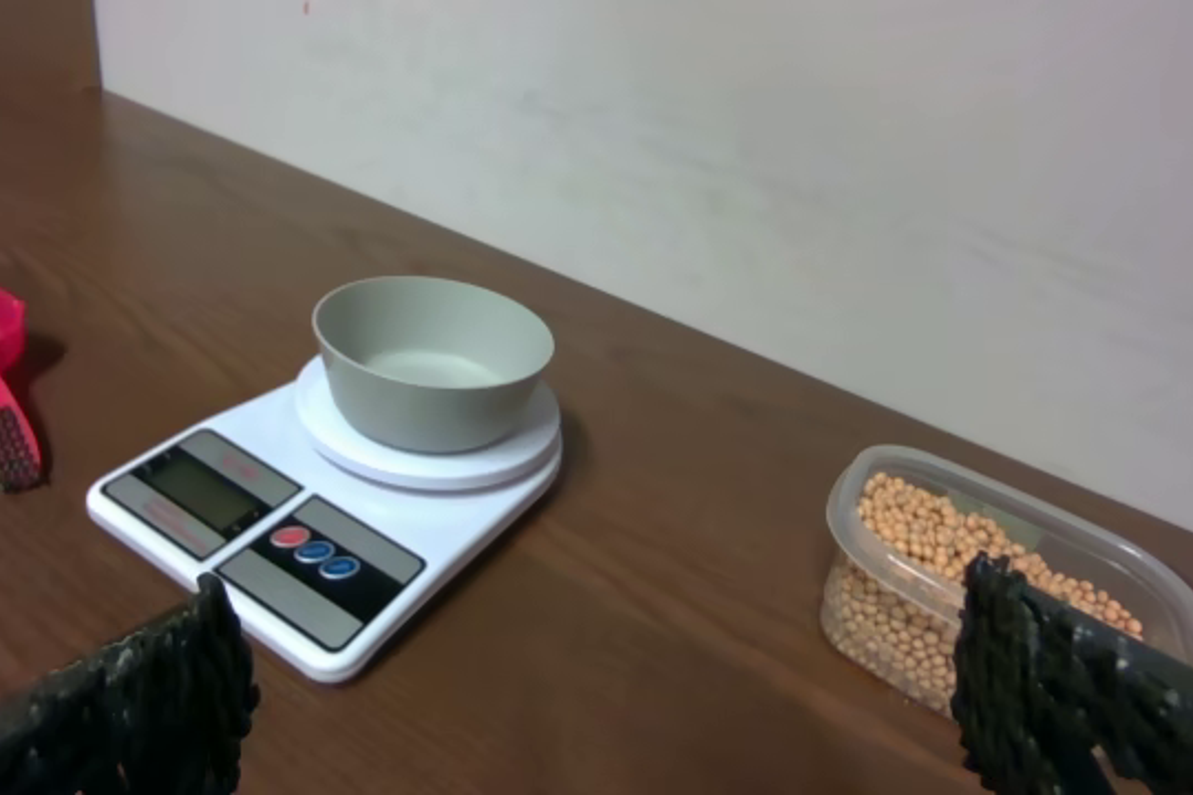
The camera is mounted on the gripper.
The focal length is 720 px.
<question>Laying a cloth over one half of the frame, left or right, which half leaves the scale at pixel <336, 522> uncovered?</question>
<answer>right</answer>
<question>After mirroring the image left-to-right, is the scale at pixel <336, 522> on the right or left side?</question>
<answer>right</answer>
